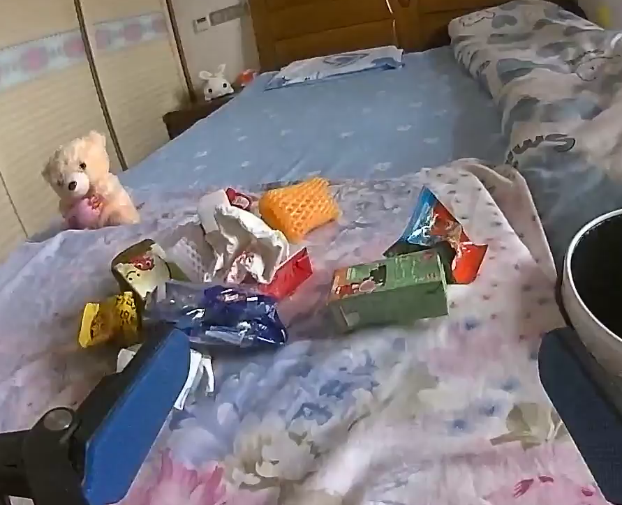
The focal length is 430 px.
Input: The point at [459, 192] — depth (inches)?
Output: 18.4
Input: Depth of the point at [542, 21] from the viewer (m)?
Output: 1.464
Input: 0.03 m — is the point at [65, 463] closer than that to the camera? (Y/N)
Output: N
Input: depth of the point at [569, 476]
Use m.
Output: 0.169
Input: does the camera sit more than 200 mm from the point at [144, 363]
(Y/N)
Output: N
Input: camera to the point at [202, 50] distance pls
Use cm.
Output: 247.9
